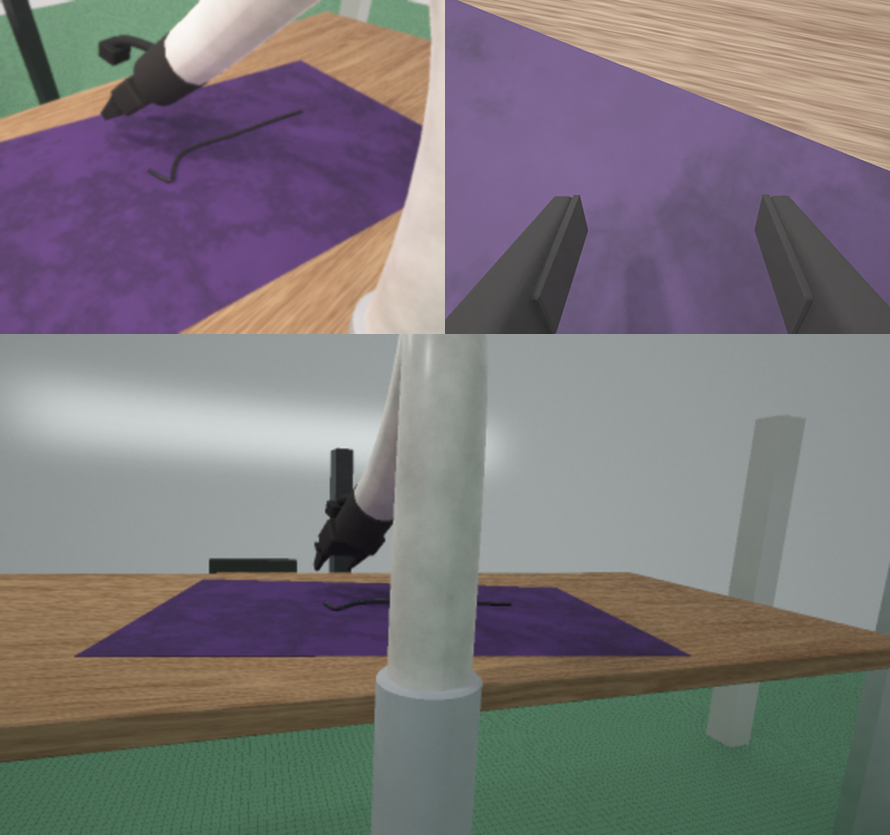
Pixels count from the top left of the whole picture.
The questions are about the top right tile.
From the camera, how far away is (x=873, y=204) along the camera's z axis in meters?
0.118

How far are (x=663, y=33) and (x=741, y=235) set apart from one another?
10.7 centimetres

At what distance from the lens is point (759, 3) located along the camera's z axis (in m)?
0.153

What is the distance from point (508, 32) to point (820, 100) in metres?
0.160

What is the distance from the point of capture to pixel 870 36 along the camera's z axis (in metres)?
0.144

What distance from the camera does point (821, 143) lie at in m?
0.128

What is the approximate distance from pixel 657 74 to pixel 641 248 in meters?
0.082

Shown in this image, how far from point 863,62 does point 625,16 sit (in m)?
0.121

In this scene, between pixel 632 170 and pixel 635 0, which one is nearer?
pixel 632 170

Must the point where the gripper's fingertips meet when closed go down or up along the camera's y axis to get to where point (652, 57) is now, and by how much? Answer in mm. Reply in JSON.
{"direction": "up", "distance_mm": 68}

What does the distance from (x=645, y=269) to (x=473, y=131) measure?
0.102 m

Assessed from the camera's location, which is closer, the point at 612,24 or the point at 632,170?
the point at 632,170

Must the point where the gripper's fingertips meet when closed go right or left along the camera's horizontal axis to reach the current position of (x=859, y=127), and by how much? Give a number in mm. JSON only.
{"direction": "right", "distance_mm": 85}

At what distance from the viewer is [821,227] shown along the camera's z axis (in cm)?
11.7

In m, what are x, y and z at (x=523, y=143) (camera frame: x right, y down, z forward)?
(-0.066, -0.010, 0.132)

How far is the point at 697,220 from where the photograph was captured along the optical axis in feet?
0.391

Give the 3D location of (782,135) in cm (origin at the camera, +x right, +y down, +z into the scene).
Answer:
(5.1, -1.4, 12.9)

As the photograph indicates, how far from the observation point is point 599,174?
0.126 metres

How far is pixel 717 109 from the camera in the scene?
0.134 metres

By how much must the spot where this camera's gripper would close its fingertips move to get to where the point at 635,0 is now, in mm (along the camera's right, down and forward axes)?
(-18, -103, 73)

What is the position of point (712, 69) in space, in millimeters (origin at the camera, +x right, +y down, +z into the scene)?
(22, -48, 142)

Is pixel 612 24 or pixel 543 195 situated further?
pixel 612 24

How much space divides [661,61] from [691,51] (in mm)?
16

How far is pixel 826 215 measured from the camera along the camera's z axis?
11.8cm

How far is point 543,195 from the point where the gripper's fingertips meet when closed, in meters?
0.068
